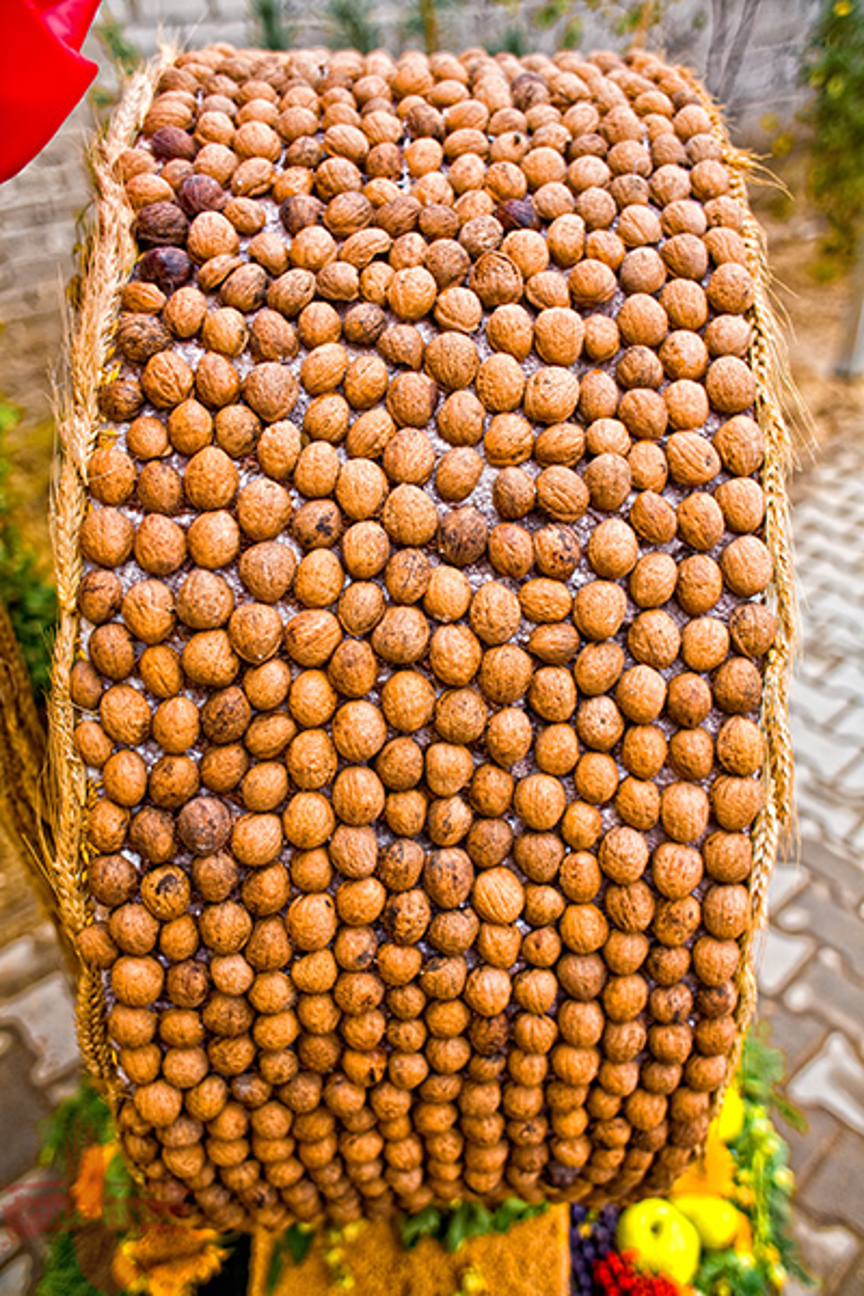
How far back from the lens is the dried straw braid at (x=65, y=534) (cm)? Around 81.8 centimeters.
